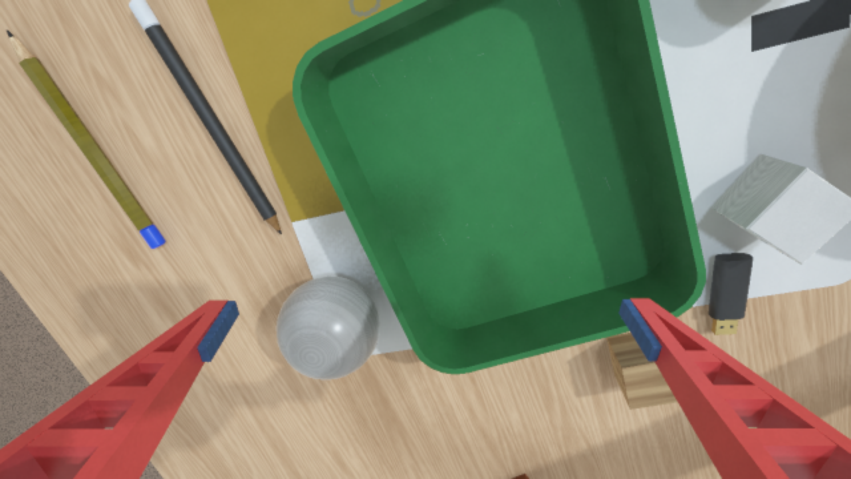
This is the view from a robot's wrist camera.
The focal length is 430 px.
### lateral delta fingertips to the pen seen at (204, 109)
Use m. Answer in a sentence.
Laterally, the pen seen at (204, 109) lies away from the gripper tips by 0.127 meters to the left.

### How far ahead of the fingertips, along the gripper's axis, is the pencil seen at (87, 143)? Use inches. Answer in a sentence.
The approach depth from the fingertips to the pencil seen at (87, 143) is about 6.5 inches.

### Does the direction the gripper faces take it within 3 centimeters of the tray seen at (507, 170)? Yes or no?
No

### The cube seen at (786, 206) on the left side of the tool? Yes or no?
No

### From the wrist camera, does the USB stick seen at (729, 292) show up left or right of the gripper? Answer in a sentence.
Relative to my fingers, the USB stick seen at (729, 292) is on my right.

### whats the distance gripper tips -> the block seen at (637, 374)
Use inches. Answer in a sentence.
The straight-line distance between the gripper tips and the block seen at (637, 374) is 7.7 inches.

